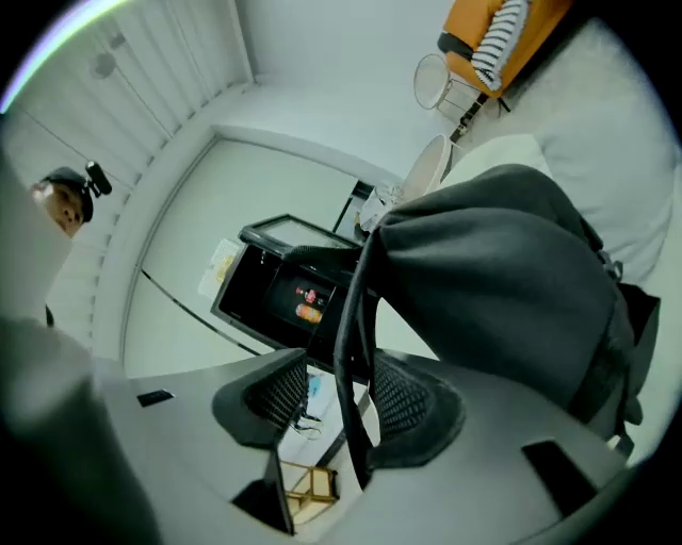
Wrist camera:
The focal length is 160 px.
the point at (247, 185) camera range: 1288 mm
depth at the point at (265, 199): 1281 mm
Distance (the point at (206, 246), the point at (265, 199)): 679 mm
